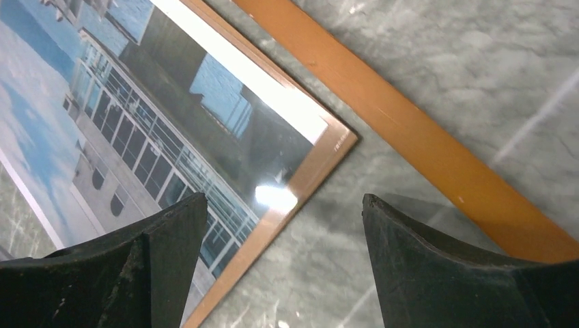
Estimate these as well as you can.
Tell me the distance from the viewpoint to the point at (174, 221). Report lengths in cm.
11.0 cm
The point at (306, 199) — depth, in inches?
6.8 in
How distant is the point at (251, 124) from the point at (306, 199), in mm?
58 mm
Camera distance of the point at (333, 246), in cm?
17.1 cm
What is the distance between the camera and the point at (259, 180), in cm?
18.5 cm
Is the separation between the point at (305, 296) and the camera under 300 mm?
yes
